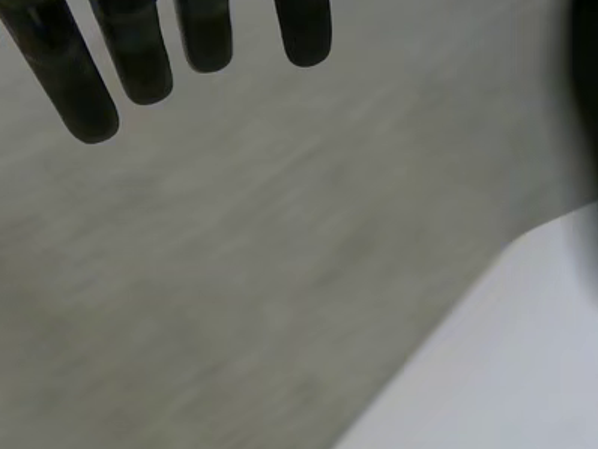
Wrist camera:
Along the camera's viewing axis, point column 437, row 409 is 59.5cm out.
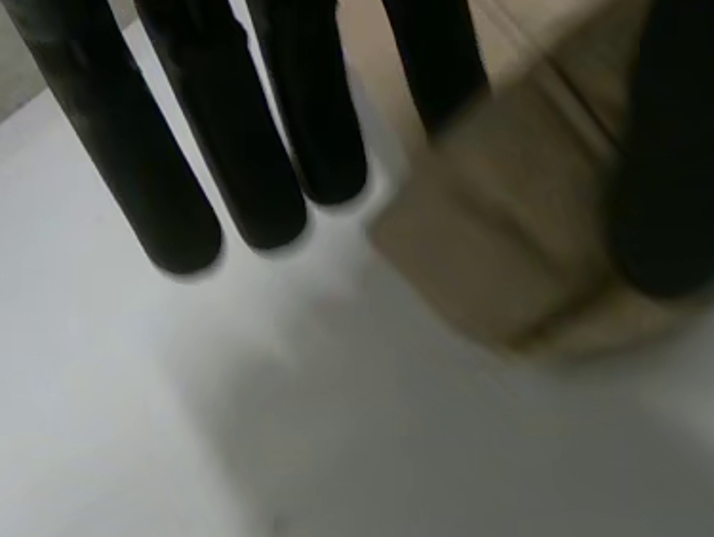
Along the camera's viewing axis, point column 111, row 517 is 16.9cm out.
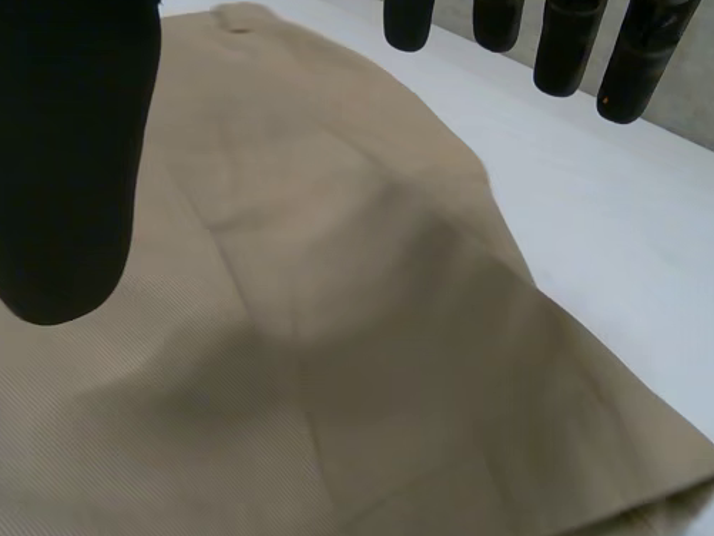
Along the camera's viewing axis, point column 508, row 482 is 19.7cm out.
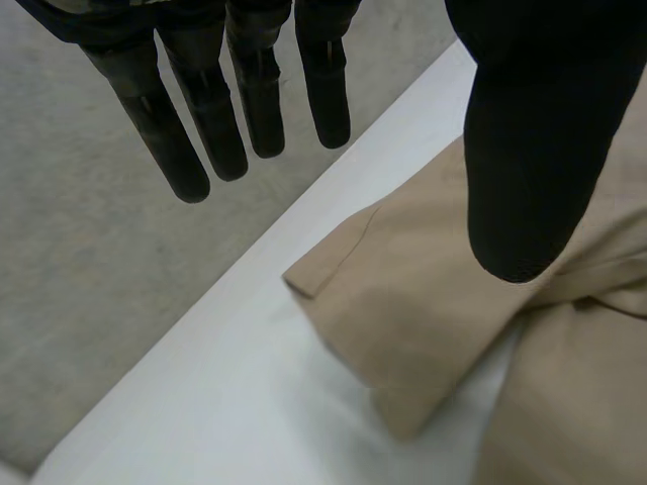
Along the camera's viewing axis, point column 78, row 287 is 56.3cm out.
